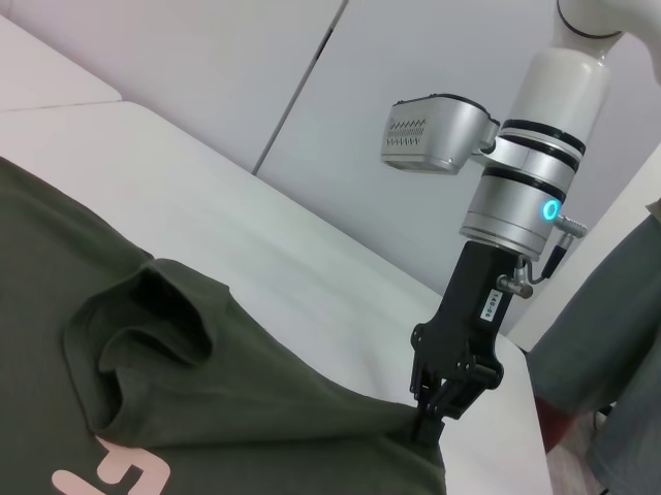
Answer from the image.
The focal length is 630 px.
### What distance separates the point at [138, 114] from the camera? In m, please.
Approximately 0.770 meters.

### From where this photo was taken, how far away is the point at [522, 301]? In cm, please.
Approximately 78.7 centimeters.

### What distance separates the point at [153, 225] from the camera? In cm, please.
Approximately 54.8 centimeters.

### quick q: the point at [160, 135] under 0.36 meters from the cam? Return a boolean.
False

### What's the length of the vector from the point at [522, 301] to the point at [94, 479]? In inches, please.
Approximately 23.9 inches.

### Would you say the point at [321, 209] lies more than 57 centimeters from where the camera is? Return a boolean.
True

